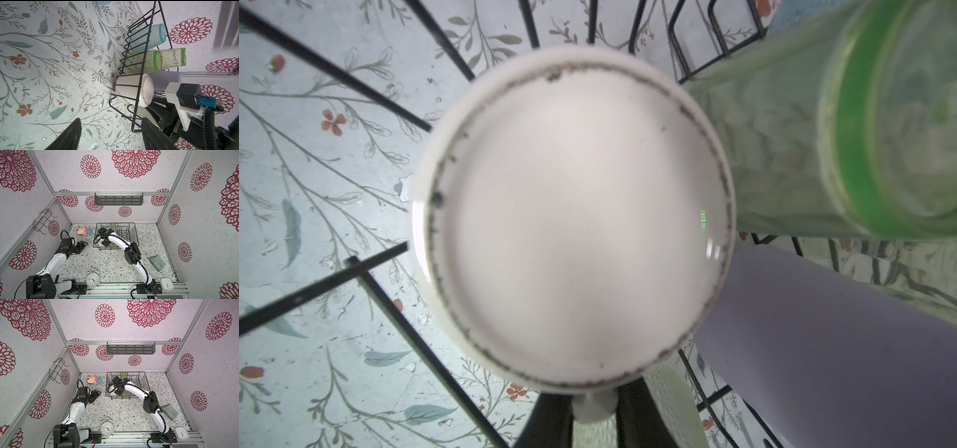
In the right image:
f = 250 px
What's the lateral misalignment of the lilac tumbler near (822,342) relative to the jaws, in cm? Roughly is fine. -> Something like 9 centimetres right.
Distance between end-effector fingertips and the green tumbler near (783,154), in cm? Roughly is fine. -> I estimate 9 centimetres.
